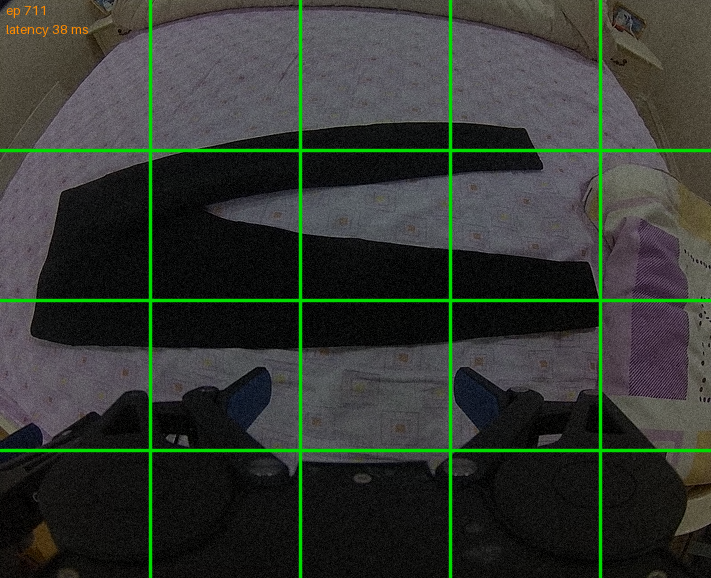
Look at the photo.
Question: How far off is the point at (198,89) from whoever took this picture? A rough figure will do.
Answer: 51 cm, roughly.

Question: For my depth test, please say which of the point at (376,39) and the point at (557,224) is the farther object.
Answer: It would be the point at (376,39).

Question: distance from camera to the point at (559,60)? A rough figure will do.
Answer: It's roughly 65 cm from the lens.

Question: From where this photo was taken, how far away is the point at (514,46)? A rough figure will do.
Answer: 65 cm.

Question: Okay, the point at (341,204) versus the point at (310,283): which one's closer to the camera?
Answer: I'd say the point at (310,283).

